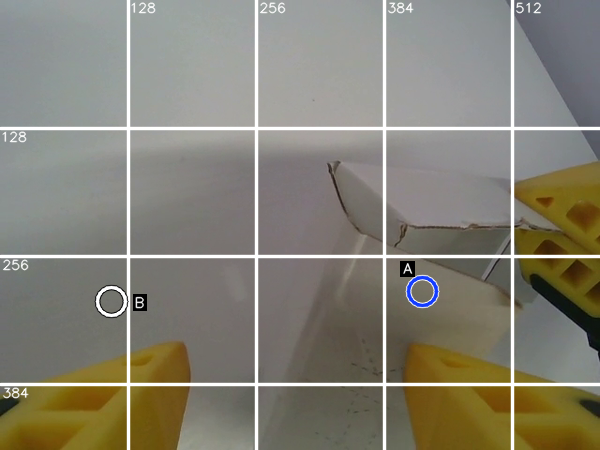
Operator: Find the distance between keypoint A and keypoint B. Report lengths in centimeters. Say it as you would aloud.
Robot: Twelve centimetres.
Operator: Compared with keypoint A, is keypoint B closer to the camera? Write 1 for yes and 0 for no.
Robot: 0
